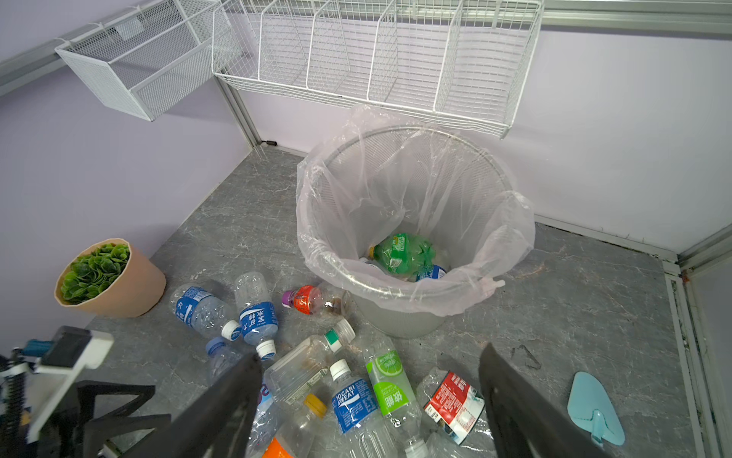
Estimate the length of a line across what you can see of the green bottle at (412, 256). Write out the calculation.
Physical size: about 12.8 cm
Edge pixels: (374, 246), (433, 263)
Size in the image = sqrt((433 - 374)^2 + (263 - 246)^2) = 61 px
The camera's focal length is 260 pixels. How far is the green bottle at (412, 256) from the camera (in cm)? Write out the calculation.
Distance from the camera = focal length * physical size / size in the image = 260 * 12.8 / 61 = 54.6 cm
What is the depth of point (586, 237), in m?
0.58
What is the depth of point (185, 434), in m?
0.06
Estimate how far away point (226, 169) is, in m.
0.84
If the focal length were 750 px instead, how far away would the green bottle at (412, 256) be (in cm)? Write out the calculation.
Distance from the camera = focal length * physical size / size in the image = 750 * 12.8 / 61 = 157.4 cm
